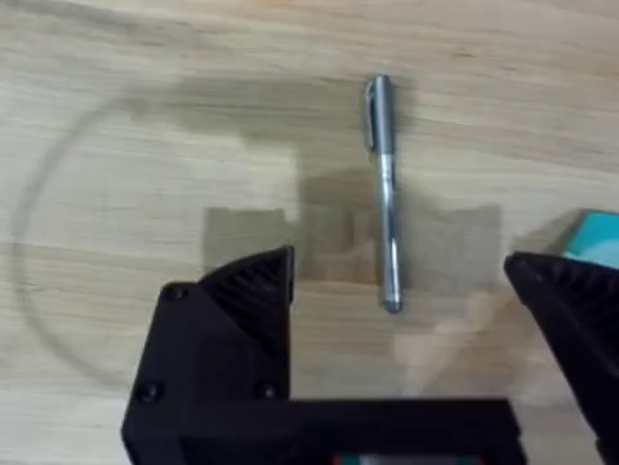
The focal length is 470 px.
Euclidean distance the pen at x=383, y=194 to point x=324, y=100 = 2.7 inches.
camera-to-point x=324, y=100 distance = 11.3 inches.
the pen at x=383, y=194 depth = 11.5 inches.
point x=593, y=144 camera depth = 12.2 inches.
